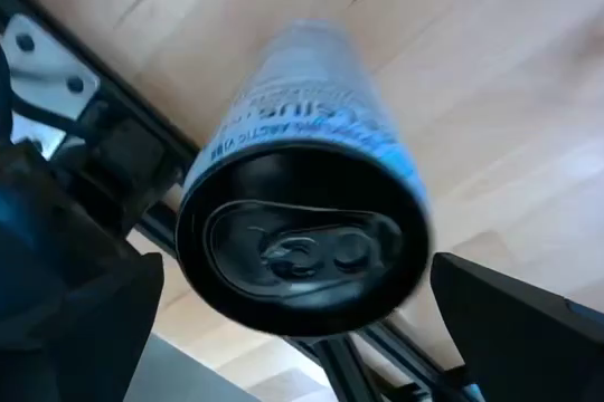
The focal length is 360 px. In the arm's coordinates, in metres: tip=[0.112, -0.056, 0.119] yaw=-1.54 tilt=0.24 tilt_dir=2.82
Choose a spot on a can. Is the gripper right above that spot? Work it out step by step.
Can: at (304, 236)
Where the gripper would land: (292, 267)
Error right in the picture ~ 0.002 m
Error up in the picture ~ 0.027 m
Picture right, in the arm's axes = (cos(yaw), sin(yaw)) = (cos(-1.54), sin(-1.54)) = (0.031, -1.000)
Picture up, in the arm's axes = (-sin(yaw), cos(yaw)) = (1.000, 0.031)
Move = error right * picture right + error up * picture up = 0.002 * (0.031, -1.000) + 0.027 * (1.000, 0.031) = (0.027, -0.001) m
Target = tip + move = (0.112, -0.056) + (0.027, -0.001) = (0.139, -0.057) m
Distance to move = sqrt(0.027**2 + (-0.001)**2) = 0.027 m
Lined up (within 0.02 m)? 0.027 >= 0.02, so no
